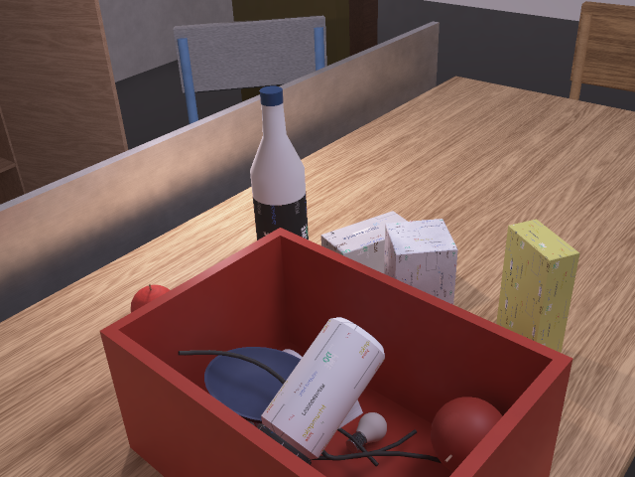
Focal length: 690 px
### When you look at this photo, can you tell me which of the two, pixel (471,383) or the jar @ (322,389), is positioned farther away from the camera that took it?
pixel (471,383)

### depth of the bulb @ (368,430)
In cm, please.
75.7 centimetres

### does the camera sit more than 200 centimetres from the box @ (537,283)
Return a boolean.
false

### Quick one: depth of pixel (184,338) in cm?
77.6 centimetres

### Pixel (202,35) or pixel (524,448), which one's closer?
pixel (524,448)

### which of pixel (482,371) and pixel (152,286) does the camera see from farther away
pixel (152,286)

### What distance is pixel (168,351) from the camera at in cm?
76.3 centimetres

